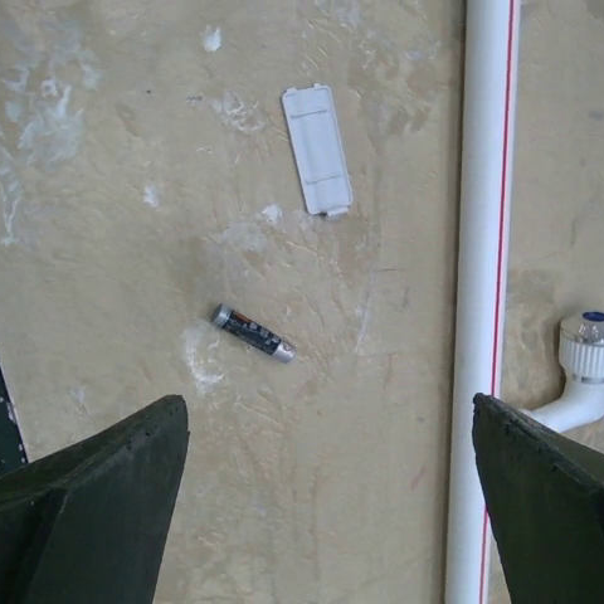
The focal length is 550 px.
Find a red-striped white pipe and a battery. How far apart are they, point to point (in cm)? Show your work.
Red-striped white pipe: pixel (492, 34), depth ≈ 25.4 cm
Battery: pixel (232, 321), depth ≈ 25.0 cm
Offset in the image plane ≈ 18.1 cm
Depth offset = 25.4 - 25.0 = 0.4 cm
Distance = √(offset in the image plane² + depth offset²) = √(18.1² + 0.4²) = 18.1 cm
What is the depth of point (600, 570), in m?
0.075
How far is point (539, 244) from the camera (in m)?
0.322
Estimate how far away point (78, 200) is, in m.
0.220
